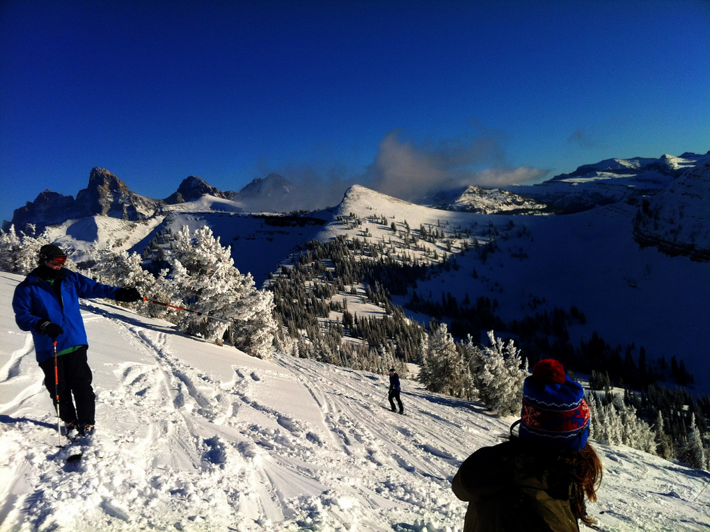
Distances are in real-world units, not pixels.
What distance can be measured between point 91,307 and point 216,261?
796cm

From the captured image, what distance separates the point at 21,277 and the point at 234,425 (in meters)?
32.5

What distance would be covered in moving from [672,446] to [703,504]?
66.2 m

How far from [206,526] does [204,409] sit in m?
4.47

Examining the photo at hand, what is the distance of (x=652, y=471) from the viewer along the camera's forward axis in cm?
1563

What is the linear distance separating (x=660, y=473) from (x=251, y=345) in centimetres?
2086

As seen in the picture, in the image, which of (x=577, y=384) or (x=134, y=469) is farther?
(x=134, y=469)

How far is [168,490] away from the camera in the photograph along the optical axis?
15.2 ft

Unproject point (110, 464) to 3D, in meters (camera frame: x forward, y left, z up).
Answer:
(4.81, 3.29, -2.69)

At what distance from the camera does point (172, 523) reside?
4.10 metres

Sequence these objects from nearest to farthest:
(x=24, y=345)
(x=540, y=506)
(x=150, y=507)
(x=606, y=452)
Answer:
1. (x=540, y=506)
2. (x=150, y=507)
3. (x=24, y=345)
4. (x=606, y=452)

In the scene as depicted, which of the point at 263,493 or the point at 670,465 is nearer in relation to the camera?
the point at 263,493

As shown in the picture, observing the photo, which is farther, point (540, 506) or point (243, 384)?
point (243, 384)

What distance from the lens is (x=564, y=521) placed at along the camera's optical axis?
2091mm

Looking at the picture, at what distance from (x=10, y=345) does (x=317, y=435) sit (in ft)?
28.2

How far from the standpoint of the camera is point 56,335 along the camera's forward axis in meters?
5.00

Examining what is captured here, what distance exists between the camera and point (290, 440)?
24.9 ft

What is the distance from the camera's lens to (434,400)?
22.1 metres

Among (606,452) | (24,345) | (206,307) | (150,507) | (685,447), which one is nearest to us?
(150,507)

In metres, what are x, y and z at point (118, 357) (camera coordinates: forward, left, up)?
(10.92, 7.22, -2.82)

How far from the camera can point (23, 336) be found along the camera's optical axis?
1057 cm

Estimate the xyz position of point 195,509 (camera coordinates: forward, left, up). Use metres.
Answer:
(4.40, 1.97, -3.01)

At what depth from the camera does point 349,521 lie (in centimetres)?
493
